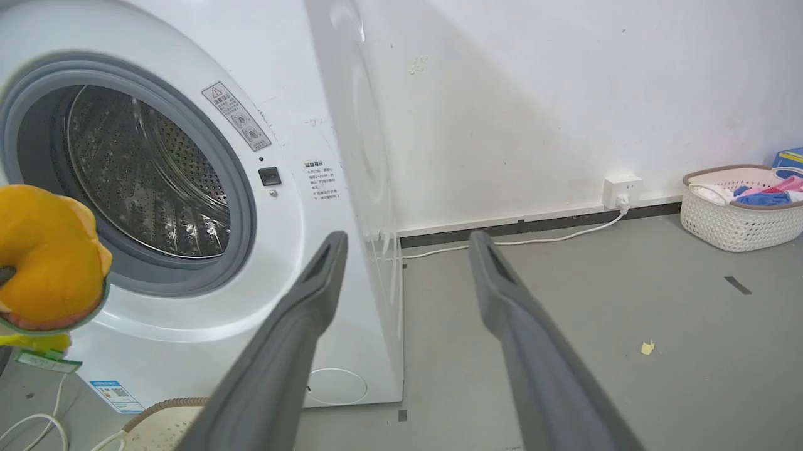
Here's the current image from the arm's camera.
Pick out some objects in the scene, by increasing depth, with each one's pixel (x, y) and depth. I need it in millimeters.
white washing machine: [213, 147]; 353 mm
white power socket: [630, 185]; 881 mm

